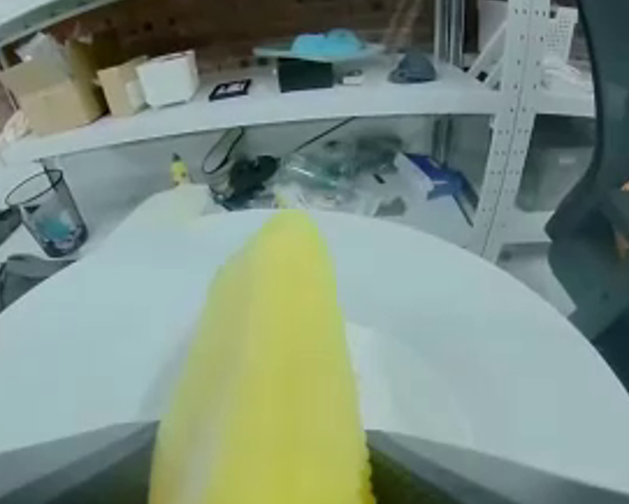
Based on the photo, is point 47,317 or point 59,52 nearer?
point 47,317

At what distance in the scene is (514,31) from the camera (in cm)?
67.9

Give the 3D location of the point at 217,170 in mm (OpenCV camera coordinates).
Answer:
(-386, -329, 1343)

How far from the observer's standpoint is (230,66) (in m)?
1.287

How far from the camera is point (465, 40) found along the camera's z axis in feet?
3.800

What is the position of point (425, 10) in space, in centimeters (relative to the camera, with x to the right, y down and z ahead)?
(43.0, -88.4, 113.8)

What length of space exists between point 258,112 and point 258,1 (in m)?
0.666

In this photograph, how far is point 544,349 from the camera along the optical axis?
199mm

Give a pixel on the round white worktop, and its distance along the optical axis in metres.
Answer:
(45,358), 0.209 metres

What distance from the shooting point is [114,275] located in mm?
269

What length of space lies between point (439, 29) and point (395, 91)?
55.5 centimetres

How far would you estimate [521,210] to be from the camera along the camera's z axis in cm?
107.7

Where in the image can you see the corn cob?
(256, 486)

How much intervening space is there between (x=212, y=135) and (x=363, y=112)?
2.583 ft

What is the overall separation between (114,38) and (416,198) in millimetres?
1150

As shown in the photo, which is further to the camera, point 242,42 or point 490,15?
point 242,42

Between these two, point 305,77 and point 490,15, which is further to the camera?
point 490,15

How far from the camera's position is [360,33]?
1.208m

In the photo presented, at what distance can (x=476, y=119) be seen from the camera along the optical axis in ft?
4.222
